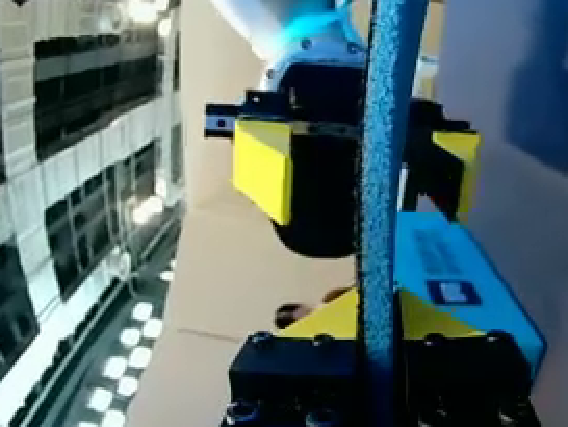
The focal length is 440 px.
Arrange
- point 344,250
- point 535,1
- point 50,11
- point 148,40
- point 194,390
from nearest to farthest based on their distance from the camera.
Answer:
point 344,250 → point 535,1 → point 194,390 → point 50,11 → point 148,40

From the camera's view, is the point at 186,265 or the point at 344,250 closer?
the point at 344,250

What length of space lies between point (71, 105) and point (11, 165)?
50.36 inches

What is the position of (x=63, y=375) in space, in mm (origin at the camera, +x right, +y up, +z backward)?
(-3178, -2388, -5384)

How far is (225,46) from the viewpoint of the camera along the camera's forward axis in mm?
2279

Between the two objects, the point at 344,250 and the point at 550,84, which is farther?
the point at 550,84

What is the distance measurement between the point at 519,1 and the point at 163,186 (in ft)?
24.005

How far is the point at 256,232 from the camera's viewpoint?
281.4 centimetres

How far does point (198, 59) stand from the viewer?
2343 mm

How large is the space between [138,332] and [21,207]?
8.031ft

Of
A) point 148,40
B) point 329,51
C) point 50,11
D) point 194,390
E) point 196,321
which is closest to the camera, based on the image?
point 329,51

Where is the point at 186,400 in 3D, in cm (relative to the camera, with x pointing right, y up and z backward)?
(-55.7, -101.0, -218.3)

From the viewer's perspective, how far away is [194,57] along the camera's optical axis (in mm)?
2340

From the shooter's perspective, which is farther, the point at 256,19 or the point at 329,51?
the point at 256,19

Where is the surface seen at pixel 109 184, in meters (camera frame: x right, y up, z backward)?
(-2.613, 0.321, -6.201)

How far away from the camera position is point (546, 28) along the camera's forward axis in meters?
0.382

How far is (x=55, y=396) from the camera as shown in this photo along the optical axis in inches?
204.04

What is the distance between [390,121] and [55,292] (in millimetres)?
6191

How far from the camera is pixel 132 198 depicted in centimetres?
688.4

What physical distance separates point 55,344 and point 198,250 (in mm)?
4032

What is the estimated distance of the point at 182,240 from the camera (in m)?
2.829

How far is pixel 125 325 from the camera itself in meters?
6.097

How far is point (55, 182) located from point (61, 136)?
1.890 feet
